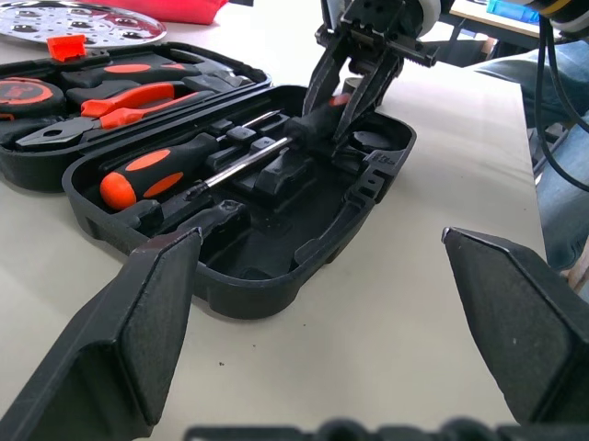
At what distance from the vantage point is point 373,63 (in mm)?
277

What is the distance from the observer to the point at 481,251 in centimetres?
8.4

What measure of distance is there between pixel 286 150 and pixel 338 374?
0.487 feet

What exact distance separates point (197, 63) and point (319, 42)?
0.137 m

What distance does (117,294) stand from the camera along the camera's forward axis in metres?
0.066

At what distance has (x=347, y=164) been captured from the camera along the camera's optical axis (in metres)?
0.252

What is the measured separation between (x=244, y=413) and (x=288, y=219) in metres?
0.109

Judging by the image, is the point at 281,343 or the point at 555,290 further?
the point at 281,343

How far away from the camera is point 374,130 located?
30.0 cm

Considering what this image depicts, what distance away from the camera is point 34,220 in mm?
184

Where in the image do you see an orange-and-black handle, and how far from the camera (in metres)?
(157, 170), 0.197 metres

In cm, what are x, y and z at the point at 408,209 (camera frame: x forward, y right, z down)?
(24.9, 7.7, -0.8)

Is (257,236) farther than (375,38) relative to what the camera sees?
No

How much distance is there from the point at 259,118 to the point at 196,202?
0.110 metres

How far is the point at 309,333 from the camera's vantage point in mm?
158

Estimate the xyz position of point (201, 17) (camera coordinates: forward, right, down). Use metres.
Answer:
(0.552, -0.146, -0.312)

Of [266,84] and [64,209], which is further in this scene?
[266,84]

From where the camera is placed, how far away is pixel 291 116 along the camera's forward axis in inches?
12.50
